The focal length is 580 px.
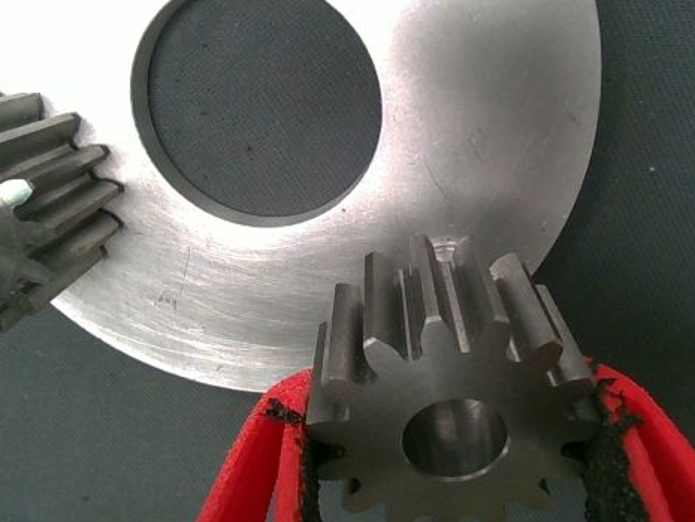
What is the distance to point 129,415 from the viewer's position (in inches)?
6.34

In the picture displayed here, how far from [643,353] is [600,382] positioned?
0.234 feet

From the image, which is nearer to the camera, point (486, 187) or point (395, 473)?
point (395, 473)

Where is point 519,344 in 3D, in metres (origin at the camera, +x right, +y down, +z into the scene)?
(0.024, 0.011, 0.077)

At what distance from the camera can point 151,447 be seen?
16.5cm

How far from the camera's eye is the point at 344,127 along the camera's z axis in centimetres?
12.2

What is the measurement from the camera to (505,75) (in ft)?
0.356

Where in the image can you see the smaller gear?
[453, 400]

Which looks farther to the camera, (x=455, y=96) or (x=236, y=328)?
(x=236, y=328)

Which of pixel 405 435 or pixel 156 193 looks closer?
pixel 405 435

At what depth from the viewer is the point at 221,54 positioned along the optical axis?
119 millimetres

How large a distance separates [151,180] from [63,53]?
0.029 meters

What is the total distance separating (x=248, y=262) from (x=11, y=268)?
1.75 inches

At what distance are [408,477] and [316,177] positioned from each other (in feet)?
0.221

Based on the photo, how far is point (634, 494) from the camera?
68 millimetres

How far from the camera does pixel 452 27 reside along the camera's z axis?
0.347ft

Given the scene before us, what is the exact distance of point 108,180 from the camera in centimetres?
12.5

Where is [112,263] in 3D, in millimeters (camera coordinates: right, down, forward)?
(-52, 0, 133)

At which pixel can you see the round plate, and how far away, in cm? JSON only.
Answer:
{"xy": [496, 103], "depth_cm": 11.1}
